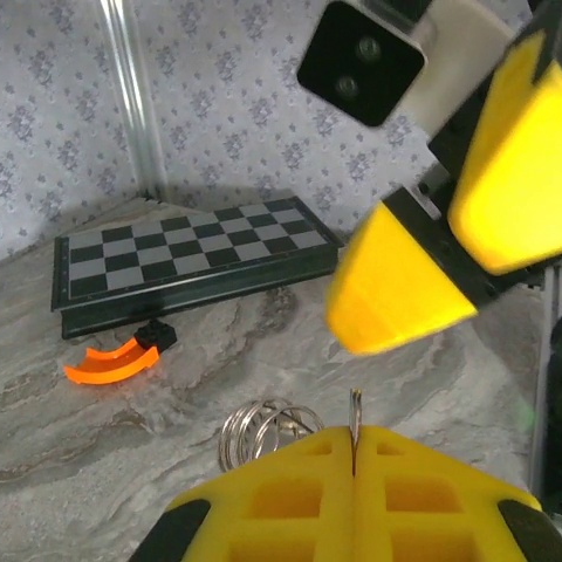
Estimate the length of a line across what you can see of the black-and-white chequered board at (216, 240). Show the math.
Real size ≈ 35.0 cm
Endpoints: (55, 274), (318, 219)
Size in the image = √((318 - 55)² + (274 - 219)²) = 269 px
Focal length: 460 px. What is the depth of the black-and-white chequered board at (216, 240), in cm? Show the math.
Depth = focal length · real size / size in the image = 460 · 35.0 / 269 = 59.9 cm
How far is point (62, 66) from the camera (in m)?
0.689
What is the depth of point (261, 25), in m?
0.673
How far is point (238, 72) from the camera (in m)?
0.725
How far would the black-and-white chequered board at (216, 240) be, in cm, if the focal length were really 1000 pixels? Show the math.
Depth = focal length · real size / size in the image = 1000 · 35.0 / 269 = 130.1 cm
